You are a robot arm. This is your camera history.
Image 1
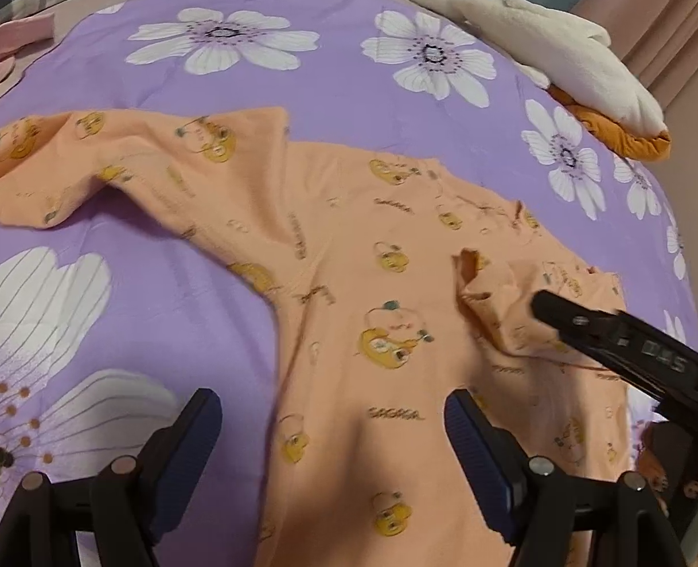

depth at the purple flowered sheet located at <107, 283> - 15.4 centimeters
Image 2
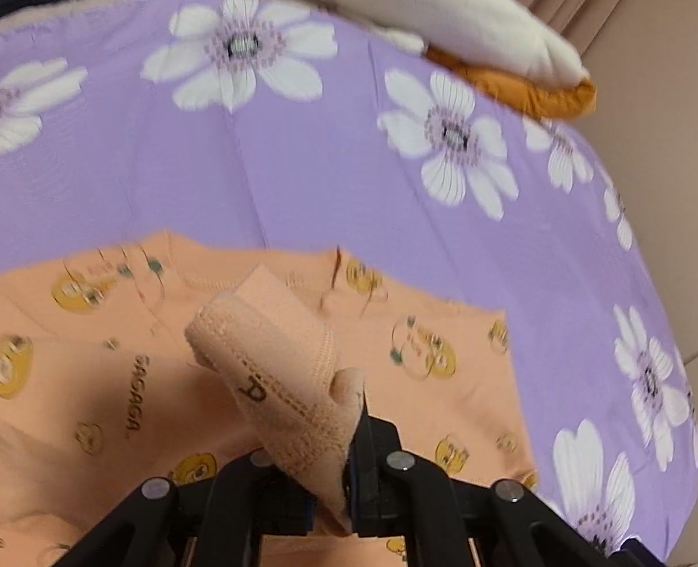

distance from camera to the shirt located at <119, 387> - 11.8 centimeters
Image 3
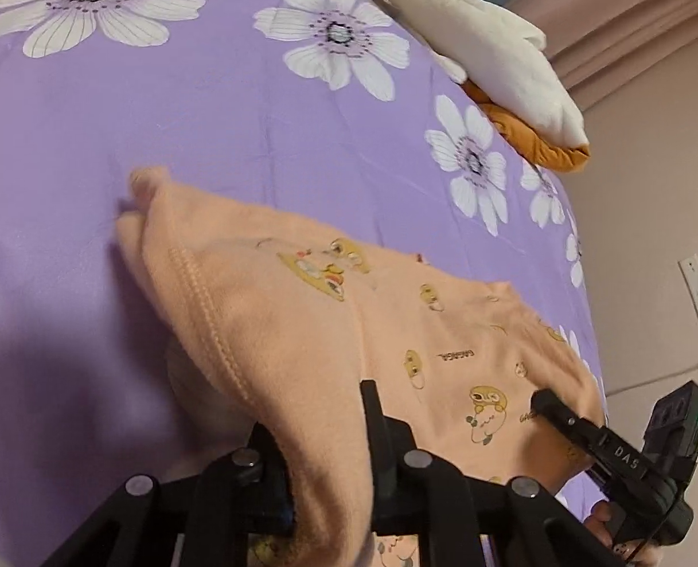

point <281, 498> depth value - 6.7 centimeters
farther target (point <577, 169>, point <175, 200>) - point <577, 169>
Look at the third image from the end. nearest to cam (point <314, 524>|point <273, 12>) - point <314, 524>
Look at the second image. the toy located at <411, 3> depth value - 42.6 centimeters
